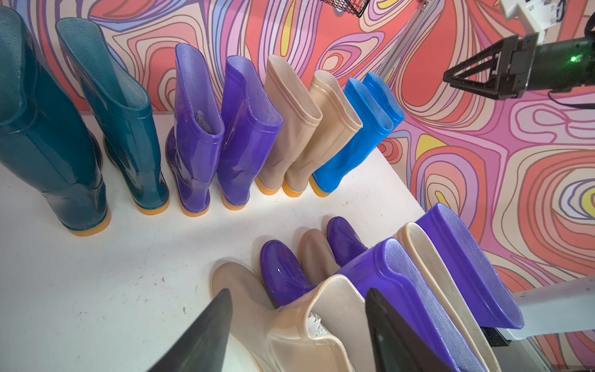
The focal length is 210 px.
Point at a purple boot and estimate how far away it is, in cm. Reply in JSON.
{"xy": [195, 137], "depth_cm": 26.0}
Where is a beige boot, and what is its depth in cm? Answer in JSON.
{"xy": [286, 90], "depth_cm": 35.8}
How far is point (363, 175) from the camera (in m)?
0.745
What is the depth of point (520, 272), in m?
0.603
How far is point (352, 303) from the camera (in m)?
0.212
